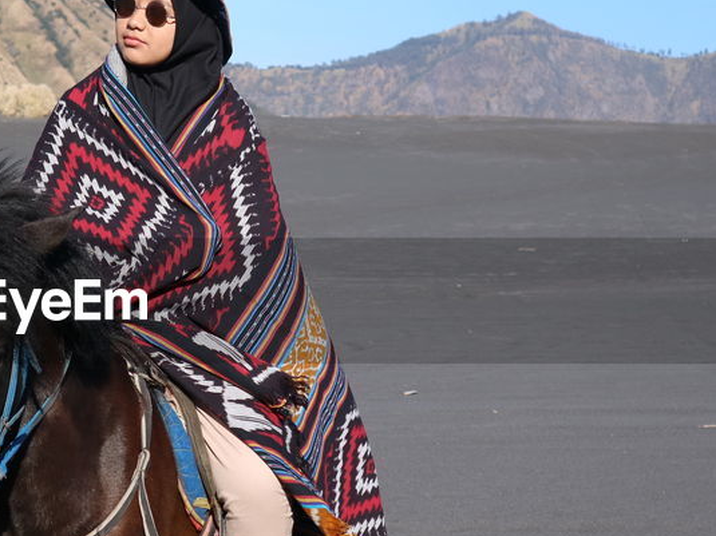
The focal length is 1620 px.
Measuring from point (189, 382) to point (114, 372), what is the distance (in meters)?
0.28

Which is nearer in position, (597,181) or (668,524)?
(668,524)

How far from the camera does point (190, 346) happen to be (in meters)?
4.13

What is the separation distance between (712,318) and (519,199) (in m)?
10.4

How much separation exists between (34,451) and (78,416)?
146 mm

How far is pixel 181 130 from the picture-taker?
4.18 metres

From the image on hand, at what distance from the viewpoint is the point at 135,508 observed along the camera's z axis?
3.80m

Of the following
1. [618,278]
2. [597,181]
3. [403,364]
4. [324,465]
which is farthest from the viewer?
[597,181]

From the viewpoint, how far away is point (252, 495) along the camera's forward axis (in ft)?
13.4

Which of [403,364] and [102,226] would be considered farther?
[403,364]

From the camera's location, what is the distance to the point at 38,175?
407cm

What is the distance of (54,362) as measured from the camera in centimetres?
361

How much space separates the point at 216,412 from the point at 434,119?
121 ft

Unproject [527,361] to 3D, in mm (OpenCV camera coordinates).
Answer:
(1492, 831, 14537)

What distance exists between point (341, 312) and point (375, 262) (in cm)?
354

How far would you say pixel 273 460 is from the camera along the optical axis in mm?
4111

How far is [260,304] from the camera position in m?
4.31

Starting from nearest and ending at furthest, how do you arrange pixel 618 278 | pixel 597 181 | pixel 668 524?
1. pixel 668 524
2. pixel 618 278
3. pixel 597 181

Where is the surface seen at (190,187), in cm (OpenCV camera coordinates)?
(-42, -20, 407)

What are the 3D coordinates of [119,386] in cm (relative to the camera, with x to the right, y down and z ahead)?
(-57, 29, 386)

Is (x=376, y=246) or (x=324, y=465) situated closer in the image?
(x=324, y=465)

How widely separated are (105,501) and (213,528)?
50cm

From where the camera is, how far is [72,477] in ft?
12.1
